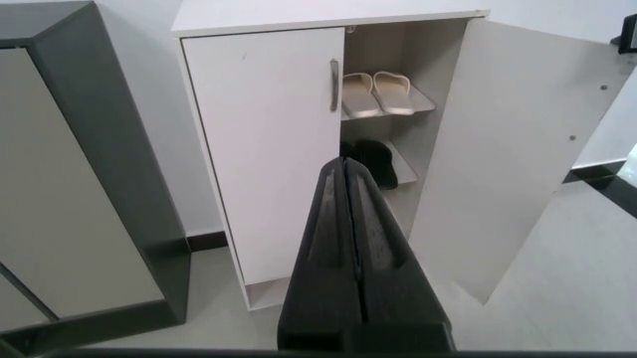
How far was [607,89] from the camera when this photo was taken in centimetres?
44.3

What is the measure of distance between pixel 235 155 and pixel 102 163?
22.4 cm

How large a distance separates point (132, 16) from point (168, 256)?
545mm

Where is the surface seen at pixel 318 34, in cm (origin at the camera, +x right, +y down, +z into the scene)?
(0.3, -21.7, 48.0)

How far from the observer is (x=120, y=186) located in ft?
2.036

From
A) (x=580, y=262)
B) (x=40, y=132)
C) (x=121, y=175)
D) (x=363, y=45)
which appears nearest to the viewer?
(x=40, y=132)

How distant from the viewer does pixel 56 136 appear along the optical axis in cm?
48.3

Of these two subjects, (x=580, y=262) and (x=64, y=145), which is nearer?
(x=64, y=145)

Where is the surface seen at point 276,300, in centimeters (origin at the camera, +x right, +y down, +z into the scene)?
(-11.6, 33.3, 93.2)

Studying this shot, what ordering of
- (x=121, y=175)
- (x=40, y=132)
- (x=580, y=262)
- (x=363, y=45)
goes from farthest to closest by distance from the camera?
1. (x=580, y=262)
2. (x=363, y=45)
3. (x=121, y=175)
4. (x=40, y=132)

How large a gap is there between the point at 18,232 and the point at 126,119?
27.4 centimetres

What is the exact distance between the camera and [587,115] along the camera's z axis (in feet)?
1.542

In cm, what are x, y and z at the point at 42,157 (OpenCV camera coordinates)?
(-41.7, -3.9, 50.0)

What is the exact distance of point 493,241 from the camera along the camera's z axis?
0.685 meters

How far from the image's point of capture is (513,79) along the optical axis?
1.732 feet

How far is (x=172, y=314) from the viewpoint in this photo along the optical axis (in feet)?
2.767

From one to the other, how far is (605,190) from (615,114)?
0.291 m

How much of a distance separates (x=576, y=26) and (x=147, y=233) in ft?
4.058

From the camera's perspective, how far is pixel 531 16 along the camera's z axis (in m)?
0.870

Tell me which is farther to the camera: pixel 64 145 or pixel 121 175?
pixel 121 175

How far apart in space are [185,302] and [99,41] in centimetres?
67.4

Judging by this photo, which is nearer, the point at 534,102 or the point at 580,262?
the point at 534,102

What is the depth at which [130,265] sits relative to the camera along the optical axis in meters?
0.686
